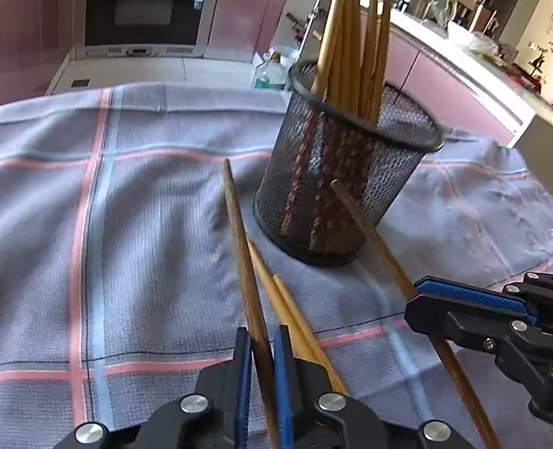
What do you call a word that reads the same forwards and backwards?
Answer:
A palindrome
Tell which is farther away: the spot at x=219, y=54 or the spot at x=446, y=202.
Answer:
the spot at x=219, y=54
Could you check if the spot at x=415, y=357 is closer to the camera than 0.4 metres? (Y/N)
Answer:
Y
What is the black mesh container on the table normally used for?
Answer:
It is normally used for holding upright items such as pens, pencils or sticks.
the depth at the built-in oven near x=147, y=3?
Answer:
about 1.719 metres
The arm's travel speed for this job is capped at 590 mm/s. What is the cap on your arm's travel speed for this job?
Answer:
Your arm's travel speed is capped at 590 mm/s.
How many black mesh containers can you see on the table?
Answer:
There is one black mesh container on the table.
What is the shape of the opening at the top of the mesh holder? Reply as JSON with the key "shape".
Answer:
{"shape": "round"}
